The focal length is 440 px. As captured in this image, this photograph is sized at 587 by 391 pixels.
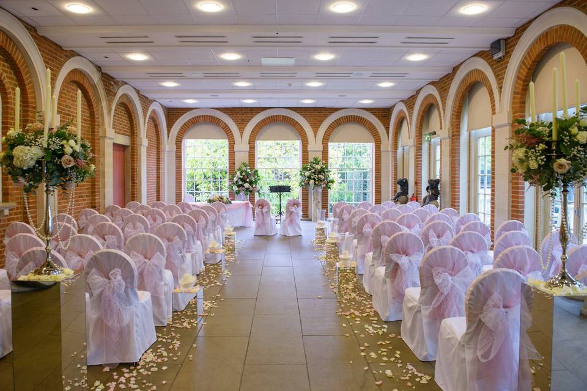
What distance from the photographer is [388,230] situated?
530 centimetres

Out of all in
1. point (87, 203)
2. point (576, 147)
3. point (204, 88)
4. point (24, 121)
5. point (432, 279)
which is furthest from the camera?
point (204, 88)

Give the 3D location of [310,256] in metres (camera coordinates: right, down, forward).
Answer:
(0.34, 1.21, 8.59)

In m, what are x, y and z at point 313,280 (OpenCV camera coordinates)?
(0.31, 1.30, 6.68)

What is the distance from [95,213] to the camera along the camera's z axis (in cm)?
713

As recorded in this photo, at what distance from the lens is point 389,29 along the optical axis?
686 centimetres

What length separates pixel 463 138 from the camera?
9.81 meters

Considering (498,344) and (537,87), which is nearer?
(498,344)

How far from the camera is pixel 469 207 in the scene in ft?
32.1

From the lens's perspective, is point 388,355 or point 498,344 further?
point 388,355

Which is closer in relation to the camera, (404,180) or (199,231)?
(199,231)

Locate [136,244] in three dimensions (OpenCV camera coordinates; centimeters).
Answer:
(-158, 49, 442)

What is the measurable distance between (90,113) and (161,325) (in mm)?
6476

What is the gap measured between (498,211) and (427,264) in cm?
503

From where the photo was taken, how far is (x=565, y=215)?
2.70 meters

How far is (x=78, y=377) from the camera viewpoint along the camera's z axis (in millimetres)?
3035

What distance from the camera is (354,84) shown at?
11102 mm

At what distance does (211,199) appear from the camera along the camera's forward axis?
12664 mm

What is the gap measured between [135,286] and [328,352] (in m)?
1.81

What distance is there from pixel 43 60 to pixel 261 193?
9.26 m

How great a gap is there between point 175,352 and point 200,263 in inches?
135

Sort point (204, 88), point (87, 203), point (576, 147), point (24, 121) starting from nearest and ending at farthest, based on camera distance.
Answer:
point (576, 147), point (24, 121), point (87, 203), point (204, 88)

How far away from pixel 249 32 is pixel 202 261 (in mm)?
3843
